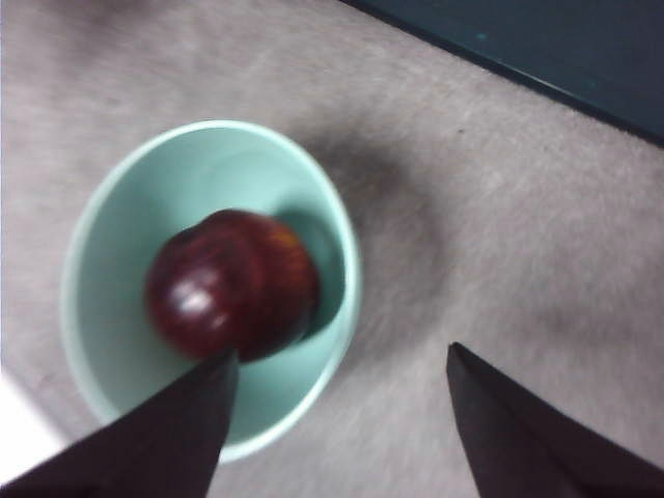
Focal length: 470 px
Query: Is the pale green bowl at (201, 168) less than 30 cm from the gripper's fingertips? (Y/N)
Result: Y
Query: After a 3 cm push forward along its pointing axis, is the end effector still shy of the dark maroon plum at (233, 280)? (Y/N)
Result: Y
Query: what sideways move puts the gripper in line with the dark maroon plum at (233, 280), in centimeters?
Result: Left: 3.8 cm
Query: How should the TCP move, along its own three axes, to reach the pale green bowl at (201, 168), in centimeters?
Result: Left: 5.7 cm, up: 3.3 cm, forward: 8.6 cm
